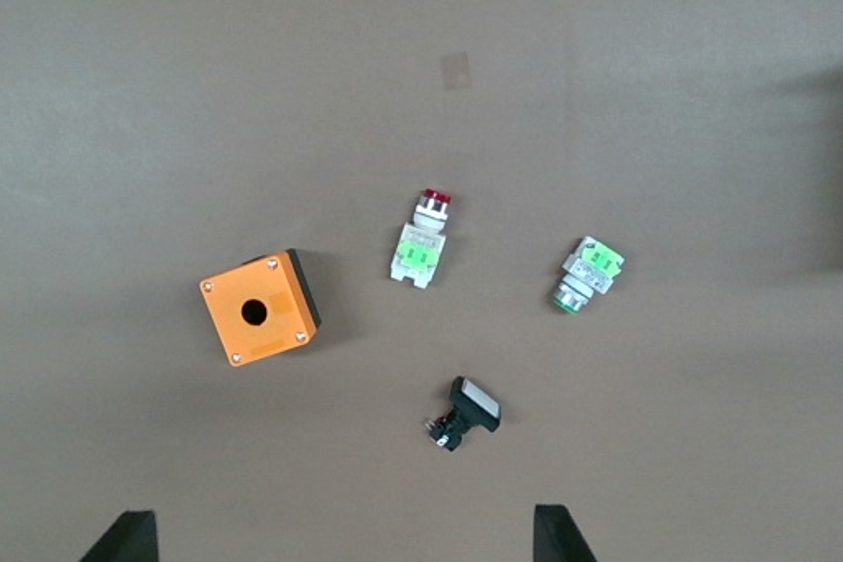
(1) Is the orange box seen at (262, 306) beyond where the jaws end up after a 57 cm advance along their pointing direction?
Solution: no
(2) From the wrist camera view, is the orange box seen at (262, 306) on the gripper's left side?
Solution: yes
